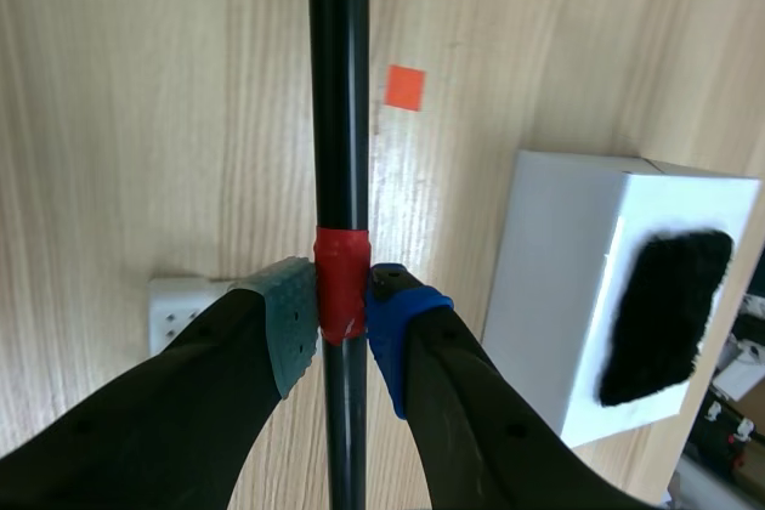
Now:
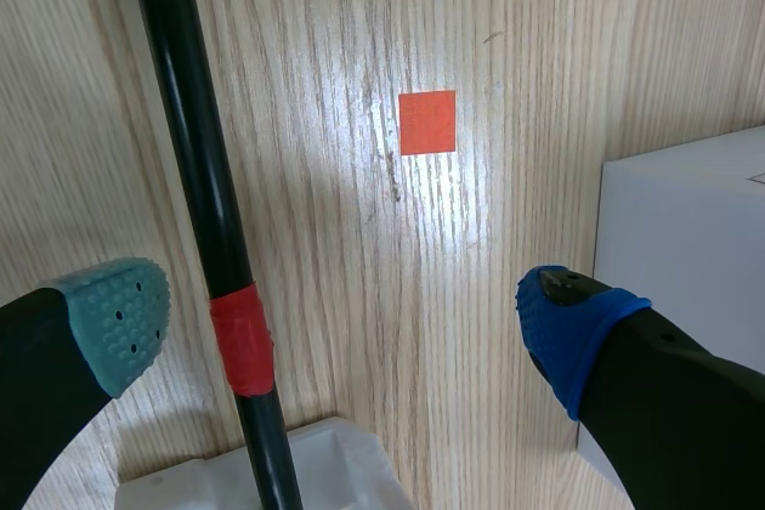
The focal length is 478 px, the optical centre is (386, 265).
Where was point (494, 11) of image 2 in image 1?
[458, 29]
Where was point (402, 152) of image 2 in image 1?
[385, 102]
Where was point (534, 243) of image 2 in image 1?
[463, 193]
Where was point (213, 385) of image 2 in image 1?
[229, 227]
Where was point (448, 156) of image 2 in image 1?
[414, 114]
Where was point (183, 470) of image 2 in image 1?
[198, 279]
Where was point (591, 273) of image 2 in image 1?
[501, 230]
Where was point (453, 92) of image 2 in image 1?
[424, 73]
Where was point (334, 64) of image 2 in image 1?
hidden
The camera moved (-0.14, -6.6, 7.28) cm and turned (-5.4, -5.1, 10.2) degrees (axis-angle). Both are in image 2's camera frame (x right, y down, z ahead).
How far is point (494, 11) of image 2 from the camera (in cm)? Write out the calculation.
In image 1: (458, 29)
Lens distortion: small
With the camera's turn undone = (458, 29) rotated by (5.4, 5.1, -10.2) degrees = (457, -47)
Disparity in y = -47 − 11 = -58 px
Pixels from centre = -47 − 265 = -312 px
Depth = (focal length × move down − pixels from centre × move ahead) ÷ disparity = (478 × (-6.6) − (-312) × 7.28) ÷ (-58) = (-3154.8 − (-2271.36)) ÷ (-58) = -883.44 ÷ (-58) = 15.2 cm
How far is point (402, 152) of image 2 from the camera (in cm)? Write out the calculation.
In image 1: (385, 102)
Lens distortion: small
With the camera's turn undone = (385, 102) rotated by (5.4, 5.1, -10.2) degrees = (394, 49)
Disparity in y = 49 − 152 = -103 px
Pixels from centre = 49 − 265 = -216 px
Depth = (focal length × move down − pixels from centre × move ahead) ÷ disparity = (478 × (-6.6) − (-216) × 7.28) ÷ (-103) = (-3154.8 − (-1572.48)) ÷ (-103) = -1582.32 ÷ (-103) = 15.4 cm
